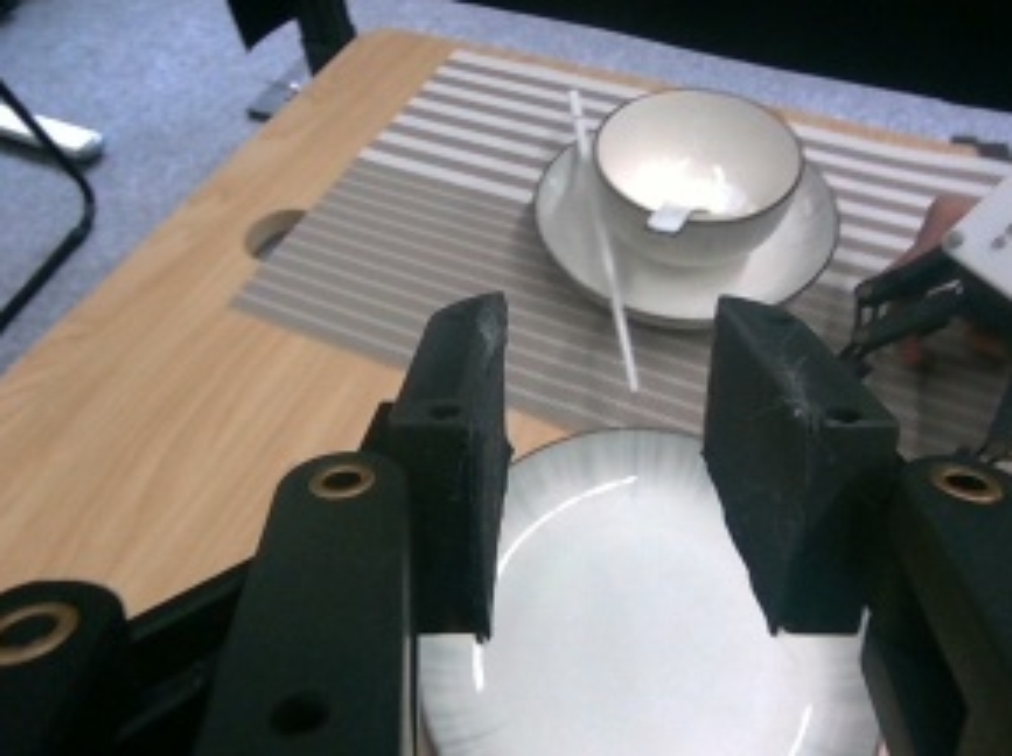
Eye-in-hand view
The real-world width of the white bowl at (695, 152) is close to 108 millimeters.
Comparing the white plate at (628, 663) with the thin white stick, the object at greater depth is the thin white stick.
